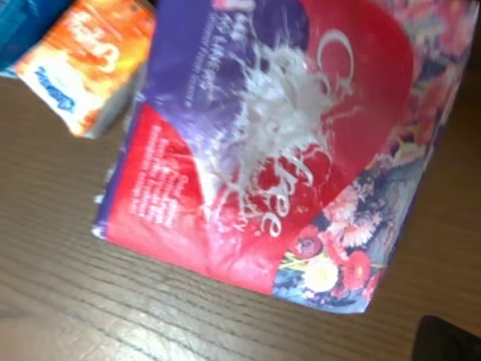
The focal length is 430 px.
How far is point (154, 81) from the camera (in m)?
0.174
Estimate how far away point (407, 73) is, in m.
0.154
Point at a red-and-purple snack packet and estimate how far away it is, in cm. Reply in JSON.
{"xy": [308, 61], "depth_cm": 15.7}
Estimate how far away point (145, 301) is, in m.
0.245
